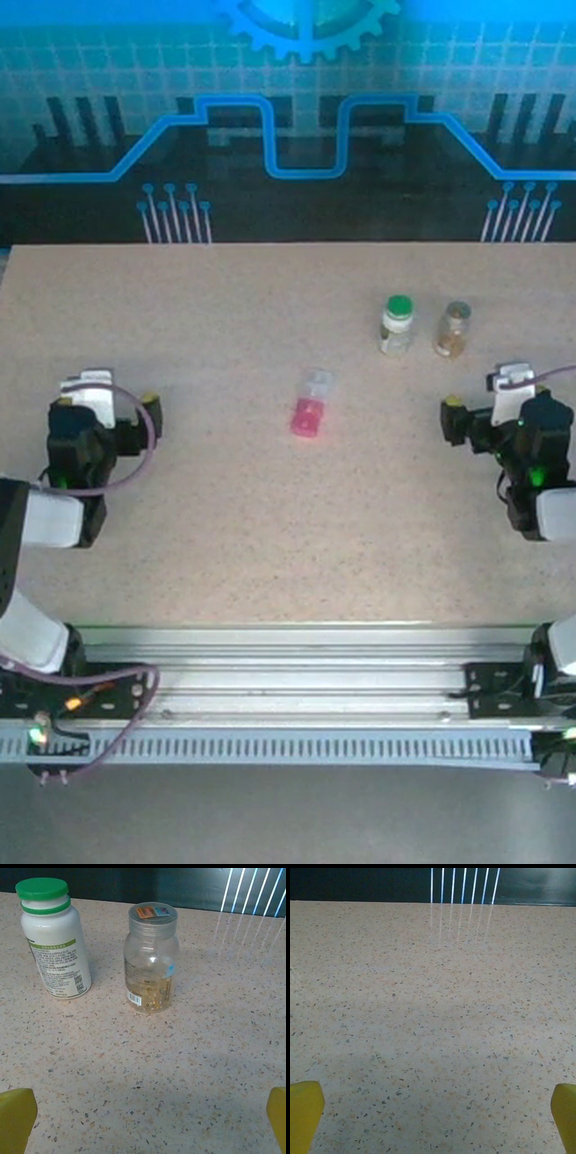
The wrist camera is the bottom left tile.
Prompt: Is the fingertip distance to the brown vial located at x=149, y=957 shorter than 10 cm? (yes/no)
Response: no

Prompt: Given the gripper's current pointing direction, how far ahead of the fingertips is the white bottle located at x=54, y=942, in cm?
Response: Approx. 13.6 cm.

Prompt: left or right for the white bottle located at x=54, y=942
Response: From what I can see, left.

